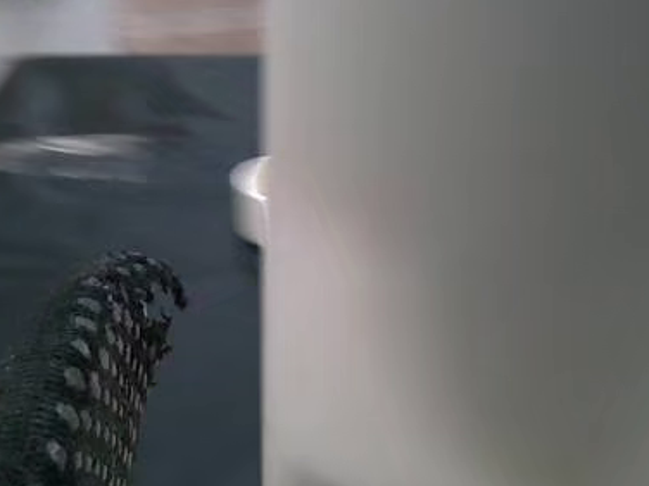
depth of point <23, 371>
Approximately 2.6 inches.
Camera-to-point <26, 350> range?
Approximately 2.7 inches.
Give me the range from the camera to point <44, 481>.
Approximately 2.5 inches.
